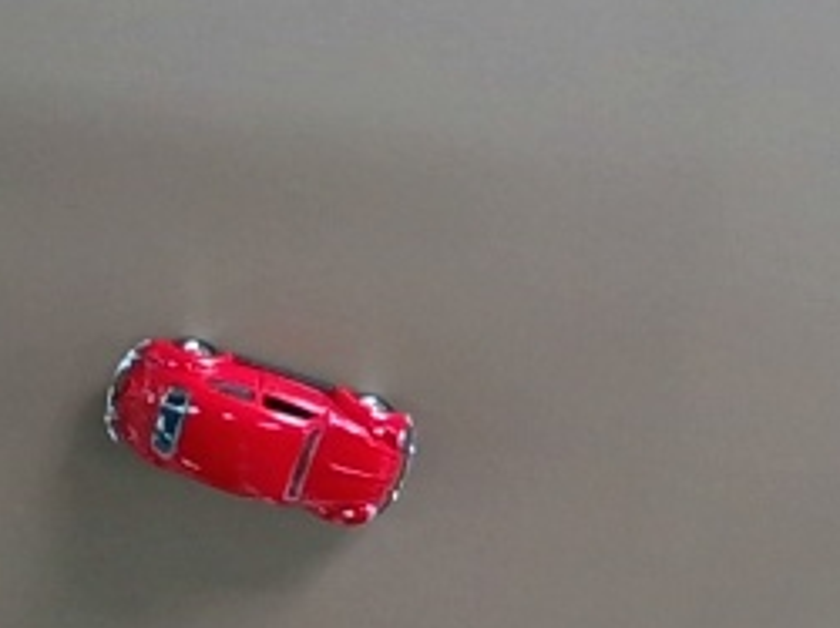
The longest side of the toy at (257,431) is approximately 109 millimetres.
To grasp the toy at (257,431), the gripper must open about 46 millimetres.
